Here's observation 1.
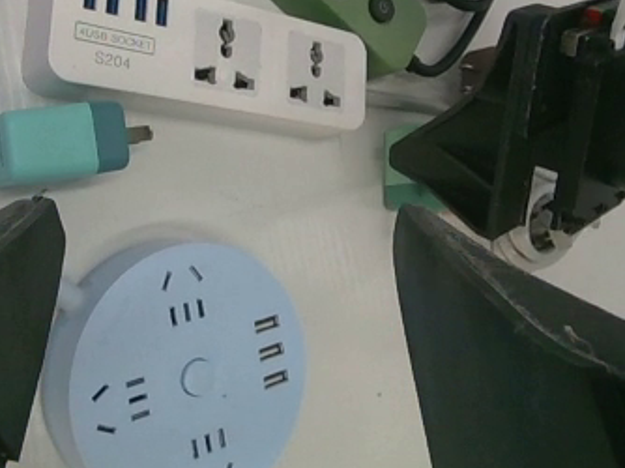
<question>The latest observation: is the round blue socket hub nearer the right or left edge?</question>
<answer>left</answer>
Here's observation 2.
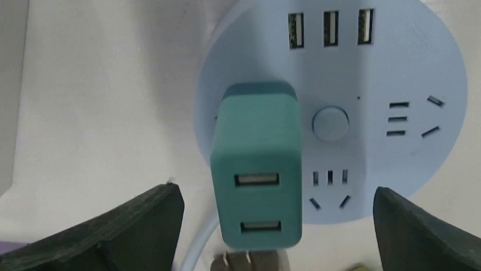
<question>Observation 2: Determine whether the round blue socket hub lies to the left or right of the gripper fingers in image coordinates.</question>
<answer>right</answer>
